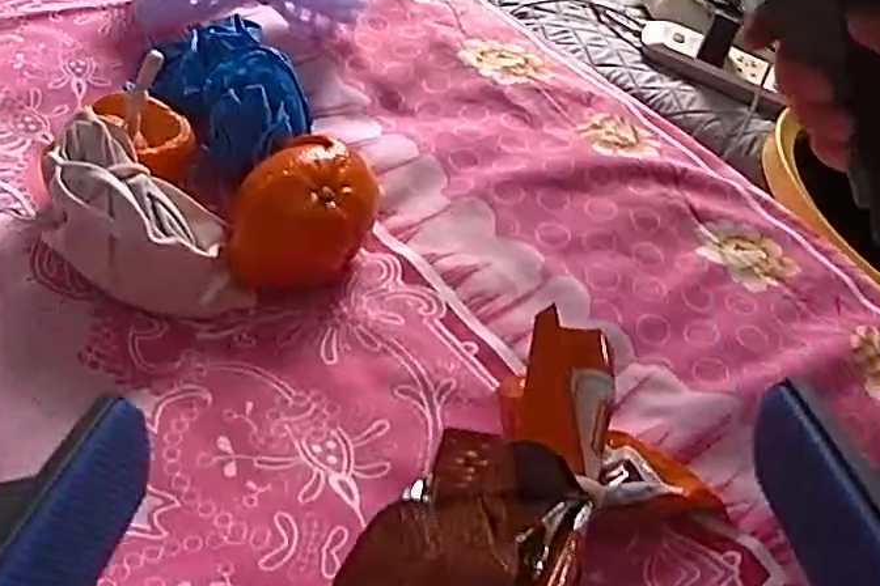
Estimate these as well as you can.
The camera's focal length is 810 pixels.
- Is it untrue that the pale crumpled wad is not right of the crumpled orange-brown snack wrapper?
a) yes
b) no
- b
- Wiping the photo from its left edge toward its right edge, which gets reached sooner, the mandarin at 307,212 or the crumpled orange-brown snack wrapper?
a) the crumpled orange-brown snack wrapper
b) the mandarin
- b
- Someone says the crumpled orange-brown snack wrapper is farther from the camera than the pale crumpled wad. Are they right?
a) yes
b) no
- b
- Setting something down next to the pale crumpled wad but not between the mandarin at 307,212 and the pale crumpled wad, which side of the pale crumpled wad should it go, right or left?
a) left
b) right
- a
